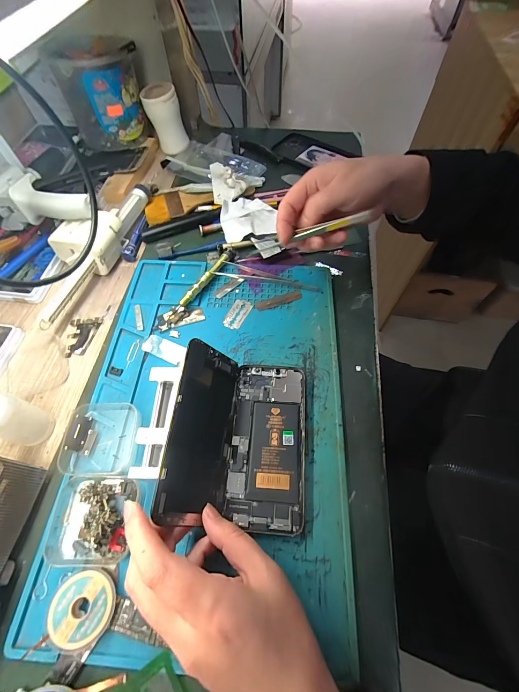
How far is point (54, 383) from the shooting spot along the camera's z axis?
31.3cm

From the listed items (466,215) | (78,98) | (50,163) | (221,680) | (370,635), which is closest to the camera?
(221,680)

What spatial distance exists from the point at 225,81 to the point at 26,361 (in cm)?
113.7

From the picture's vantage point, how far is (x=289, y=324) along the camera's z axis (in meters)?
0.34

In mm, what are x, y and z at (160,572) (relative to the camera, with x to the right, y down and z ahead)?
(-54, 124, 163)

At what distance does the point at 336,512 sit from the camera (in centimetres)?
24.7

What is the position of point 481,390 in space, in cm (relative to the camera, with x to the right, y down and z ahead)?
(22.2, 4.5, 29.8)

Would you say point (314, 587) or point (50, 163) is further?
point (50, 163)

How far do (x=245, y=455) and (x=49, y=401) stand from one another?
0.21m

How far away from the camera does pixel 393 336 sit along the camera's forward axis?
129.2 cm

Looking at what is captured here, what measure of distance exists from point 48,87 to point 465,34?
1.00 meters

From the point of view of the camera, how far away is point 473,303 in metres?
1.16

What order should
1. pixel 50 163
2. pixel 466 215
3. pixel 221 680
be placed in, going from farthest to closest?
pixel 50 163, pixel 466 215, pixel 221 680

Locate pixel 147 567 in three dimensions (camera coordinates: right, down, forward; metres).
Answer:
(-0.062, 0.123, 0.166)

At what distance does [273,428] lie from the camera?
276mm

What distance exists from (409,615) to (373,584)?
239 mm

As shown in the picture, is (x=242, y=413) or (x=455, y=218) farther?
(x=455, y=218)

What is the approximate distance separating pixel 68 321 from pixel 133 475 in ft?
0.70

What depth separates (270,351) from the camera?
12.69 inches

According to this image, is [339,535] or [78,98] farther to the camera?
[78,98]

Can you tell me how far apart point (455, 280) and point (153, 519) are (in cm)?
122.3

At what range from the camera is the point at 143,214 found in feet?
1.39

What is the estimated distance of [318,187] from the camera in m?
0.30
